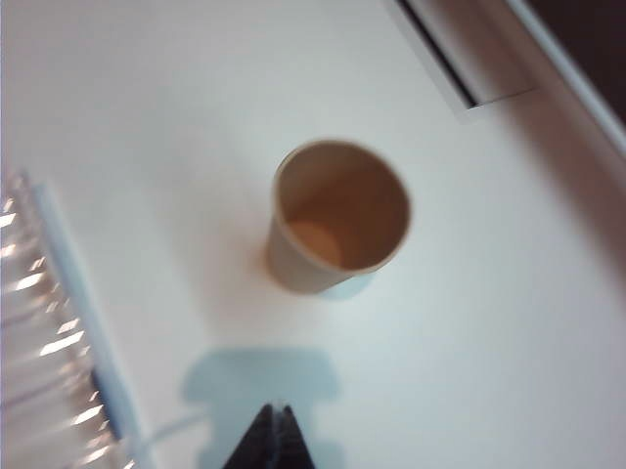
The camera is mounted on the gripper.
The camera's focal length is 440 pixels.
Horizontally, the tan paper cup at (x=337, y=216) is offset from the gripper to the right.
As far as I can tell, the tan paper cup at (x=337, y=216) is 29.8 centimetres from the camera.
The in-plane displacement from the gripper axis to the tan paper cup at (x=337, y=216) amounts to 1.8 centimetres to the right and 6.4 centimetres down.
